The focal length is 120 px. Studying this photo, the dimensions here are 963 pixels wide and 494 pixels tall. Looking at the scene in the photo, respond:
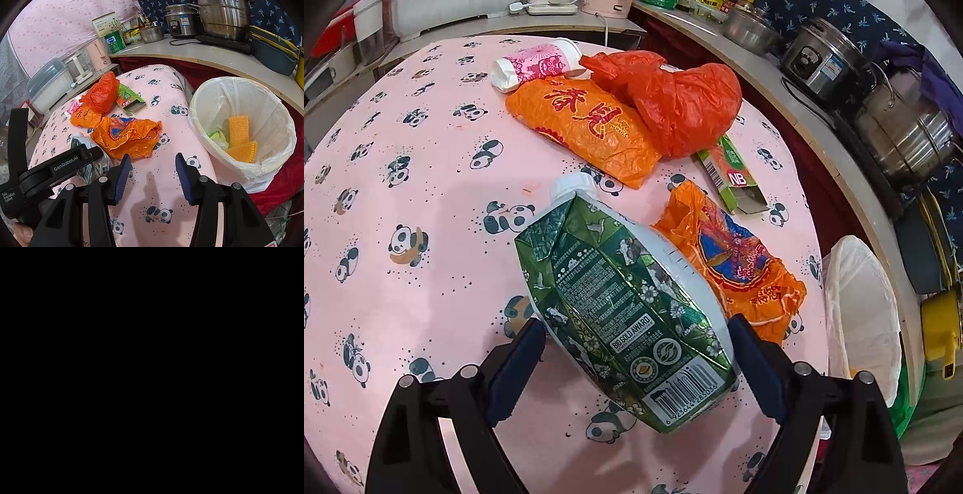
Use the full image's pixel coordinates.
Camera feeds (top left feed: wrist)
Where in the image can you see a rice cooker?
(180, 23)

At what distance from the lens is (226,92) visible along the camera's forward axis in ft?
0.878

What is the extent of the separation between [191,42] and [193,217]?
0.643 m

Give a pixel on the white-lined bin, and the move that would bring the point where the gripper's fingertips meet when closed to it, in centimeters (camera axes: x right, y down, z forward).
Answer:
(241, 122), offset (26.9, -5.4, 15.5)

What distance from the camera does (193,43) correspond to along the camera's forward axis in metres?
0.459

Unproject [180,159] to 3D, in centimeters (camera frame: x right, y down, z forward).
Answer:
(2.7, 3.0, 10.7)

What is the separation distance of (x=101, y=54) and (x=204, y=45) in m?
0.679

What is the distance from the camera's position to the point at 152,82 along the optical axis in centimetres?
32.2

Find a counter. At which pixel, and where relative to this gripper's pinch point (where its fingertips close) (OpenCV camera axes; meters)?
(190,51), offset (0.146, -0.336, 0.247)

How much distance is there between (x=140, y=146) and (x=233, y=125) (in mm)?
299

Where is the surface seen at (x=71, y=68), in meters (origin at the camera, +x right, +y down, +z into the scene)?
(-0.618, -0.448, 0.650)

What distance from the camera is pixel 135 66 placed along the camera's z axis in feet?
2.399

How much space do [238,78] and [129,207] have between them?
0.369 m

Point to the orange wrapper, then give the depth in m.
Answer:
[129,135], 0.179 m

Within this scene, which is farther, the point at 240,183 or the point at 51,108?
the point at 51,108

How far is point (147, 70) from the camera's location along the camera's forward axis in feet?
1.293

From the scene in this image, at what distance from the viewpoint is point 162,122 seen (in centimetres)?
21.9

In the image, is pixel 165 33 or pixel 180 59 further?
pixel 165 33

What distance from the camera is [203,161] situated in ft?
0.497

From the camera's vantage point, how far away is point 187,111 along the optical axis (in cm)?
22.3

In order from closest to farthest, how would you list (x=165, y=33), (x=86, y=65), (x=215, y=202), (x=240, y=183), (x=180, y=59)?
(x=215, y=202) < (x=240, y=183) < (x=180, y=59) < (x=86, y=65) < (x=165, y=33)
